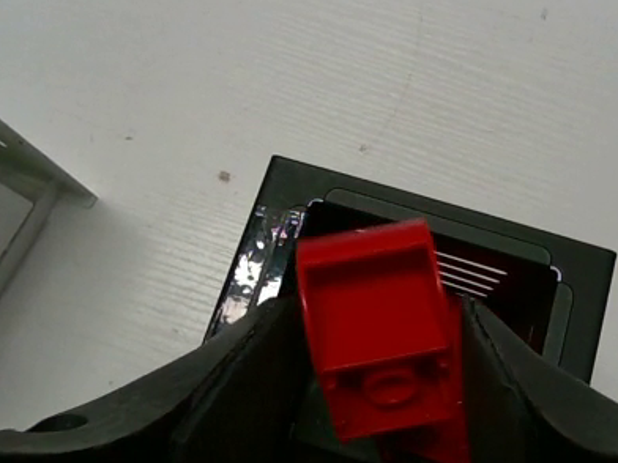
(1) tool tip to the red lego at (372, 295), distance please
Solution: 0.5 centimetres
